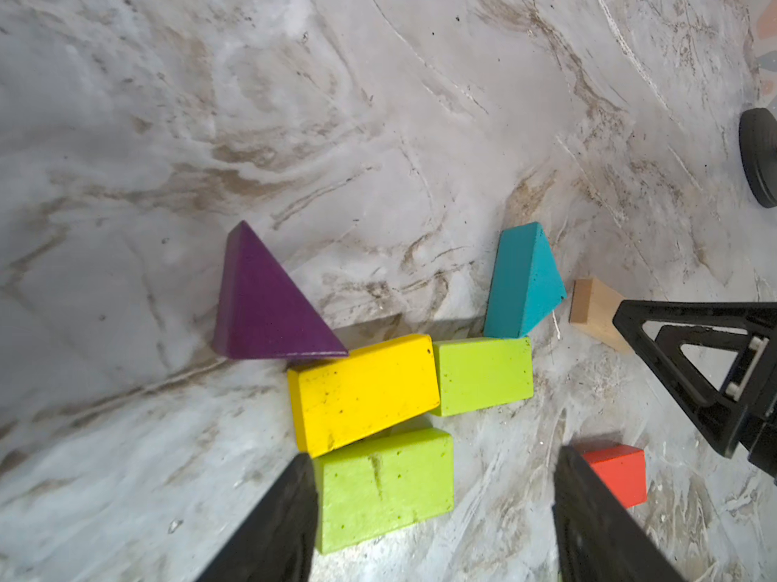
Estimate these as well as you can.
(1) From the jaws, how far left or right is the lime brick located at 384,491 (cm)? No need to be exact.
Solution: left by 2
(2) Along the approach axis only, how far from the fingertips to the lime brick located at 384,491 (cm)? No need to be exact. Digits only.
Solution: 4
